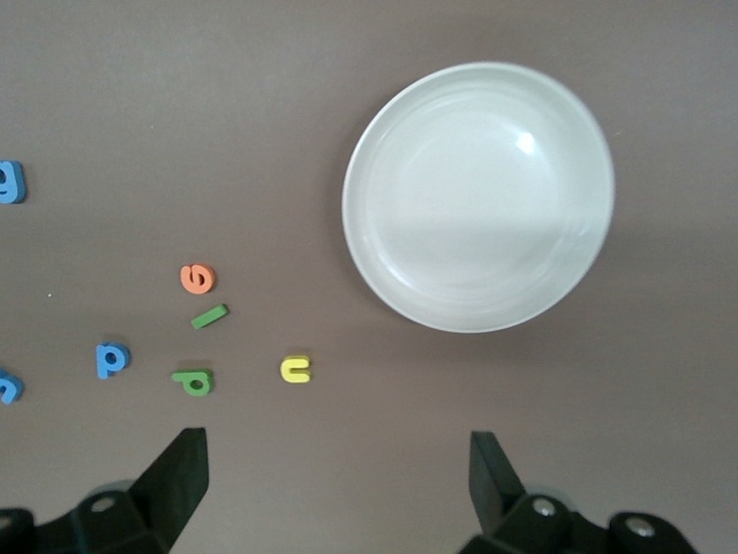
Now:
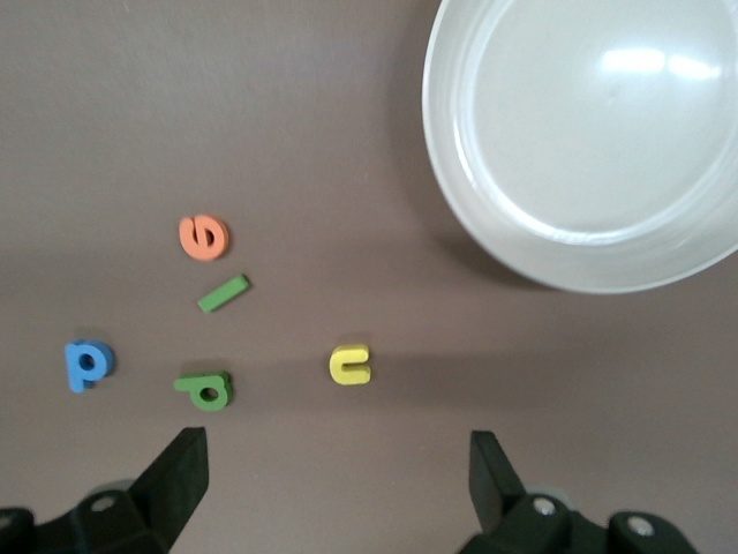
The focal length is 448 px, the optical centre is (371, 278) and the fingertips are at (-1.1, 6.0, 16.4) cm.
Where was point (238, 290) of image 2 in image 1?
[219, 314]
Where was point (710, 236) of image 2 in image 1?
[536, 296]
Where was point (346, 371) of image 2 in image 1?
[292, 373]
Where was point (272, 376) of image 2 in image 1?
[241, 374]
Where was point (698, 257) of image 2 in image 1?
[525, 312]
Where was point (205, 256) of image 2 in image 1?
[198, 291]
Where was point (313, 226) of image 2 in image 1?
[272, 275]
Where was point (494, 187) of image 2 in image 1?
[390, 260]
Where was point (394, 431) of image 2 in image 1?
[326, 415]
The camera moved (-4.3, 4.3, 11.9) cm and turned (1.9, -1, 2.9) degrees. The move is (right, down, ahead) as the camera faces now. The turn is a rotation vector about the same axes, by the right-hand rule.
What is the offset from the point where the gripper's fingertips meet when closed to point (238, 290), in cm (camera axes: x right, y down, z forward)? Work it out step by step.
Same point in image 1: (219, 314)
Lens distortion: small
With the camera's turn undone = (219, 314) rotated by (-1.9, 1, -2.9) degrees = (230, 336)
Disparity in y = 336 − 290 = 46 px
Pixels from centre = 336 − 278 = 58 px
Depth = (focal length × move down − pixels from centre × move ahead) / disparity = (448 × 4.3 − 58 × 11.9) / 46 = (1926.4 − 690.2) / 46 = 1236.2 / 46 = 26.9 cm
Right of the camera = (x − centre x) × depth / focal length = (238 − 371) × 26.9 / 448 = -8.0 cm
Down from the camera = (y − centre y) × depth / focal length = (290 − 278) × 26.9 / 448 = 0.7 cm
From the fingertips = (right, down, depth) − fingertips = (-8.0, 0.7, 26.9) − (-1.1, 6.0, 16.4) = (-6.9, -5.3, 10.5) cm
If I closed now, would that point be between the fingertips? no
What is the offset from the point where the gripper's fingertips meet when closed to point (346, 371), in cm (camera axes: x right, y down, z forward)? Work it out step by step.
Same point in image 1: (292, 373)
Lens distortion: small
With the camera's turn undone = (292, 373) rotated by (-1.9, 1, -2.9) degrees = (305, 392)
Disparity in x = 305 − 346 = -41 px
Pixels from centre = 305 − 371 = -66 px
Depth = (focal length × move right − pixels from centre × move ahead) / disparity = (448 × (-4.3) − (-66) × 11.9) / (-41) = (-1926.4 − (-785.4)) / (-41) = -1141 / (-41) = 27.8 cm
Right of the camera = (x − centre x) × depth / focal length = (346 − 371) × 27.8 / 448 = -1.6 cm
Down from the camera = (y − centre y) × depth / focal length = (371 − 278) × 27.8 / 448 = 5.8 cm
From the fingertips = (right, down, depth) − fingertips = (-1.6, 5.8, 27.8) − (-1.1, 6.0, 16.4) = (-0.5, -0.2, 11.4) cm
If I closed now, would that point be between the fingertips? no
